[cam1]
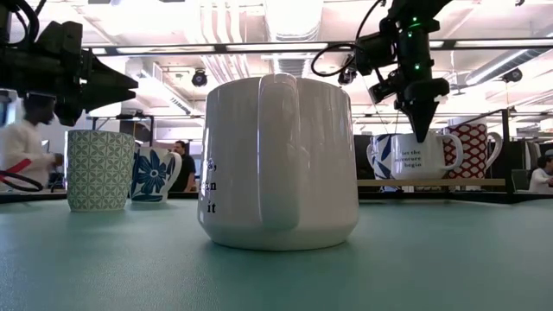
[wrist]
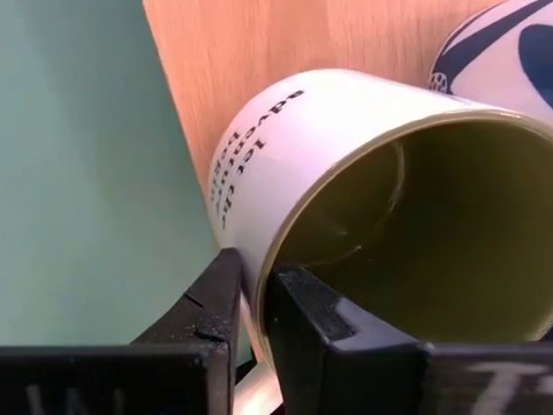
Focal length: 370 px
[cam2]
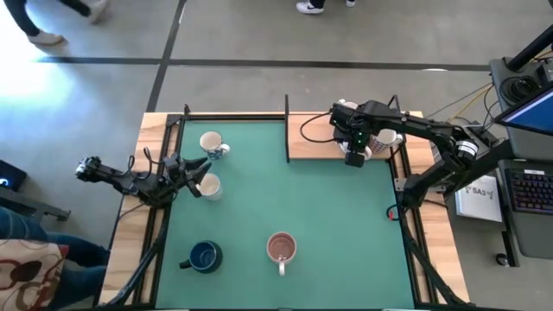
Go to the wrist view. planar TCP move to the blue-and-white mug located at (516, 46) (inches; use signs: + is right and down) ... [3.4, -2.5]
